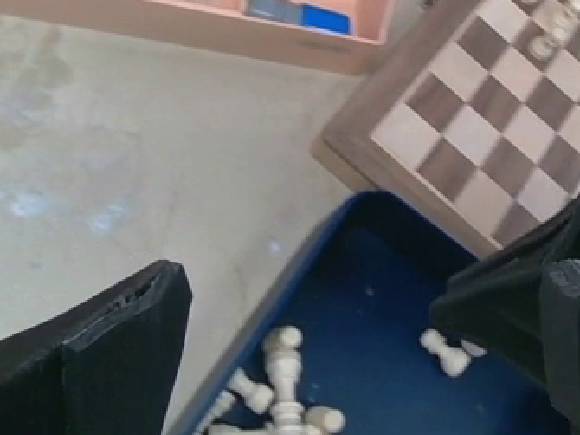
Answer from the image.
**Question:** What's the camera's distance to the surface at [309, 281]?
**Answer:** 41.3 cm

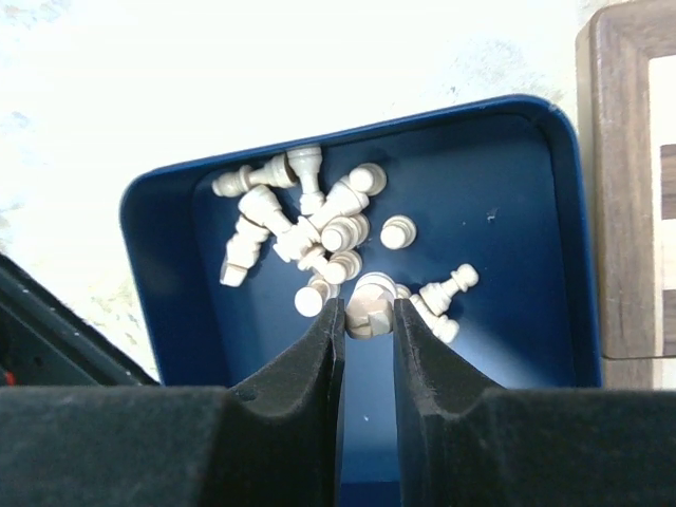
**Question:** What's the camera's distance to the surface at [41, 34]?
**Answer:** 26.0 cm

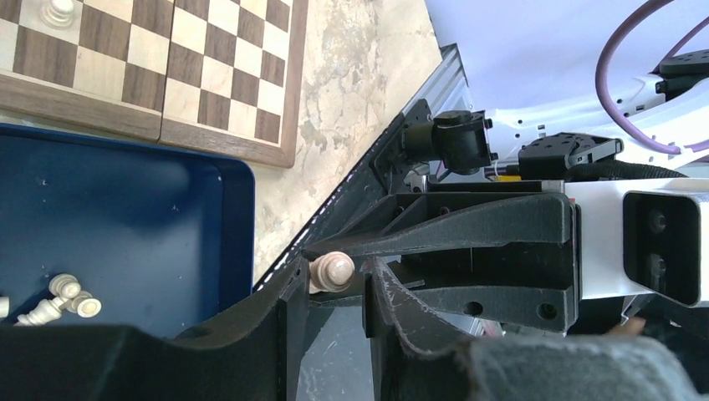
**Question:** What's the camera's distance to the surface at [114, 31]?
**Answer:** 26.3 cm

